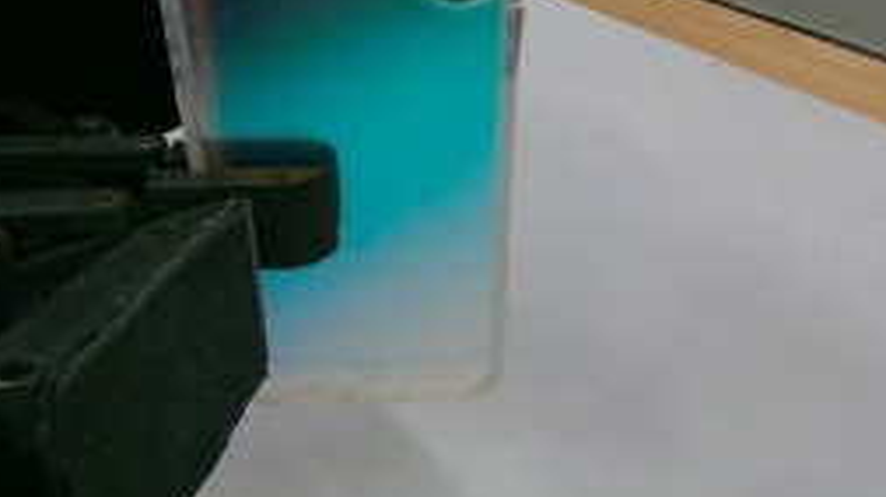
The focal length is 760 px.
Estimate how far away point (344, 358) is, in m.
0.21
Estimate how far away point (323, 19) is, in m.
0.17
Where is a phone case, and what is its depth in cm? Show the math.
Position in the image: (341, 57)
Edge pixels: (180, 103), (509, 103)
Size in the image = 509 - 180 = 329 px
True size ≈ 7.5 cm
Distance from the camera = focal length · true size / size in the image = 760 · 7.5 / 329 = 17.3 cm
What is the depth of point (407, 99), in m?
0.18
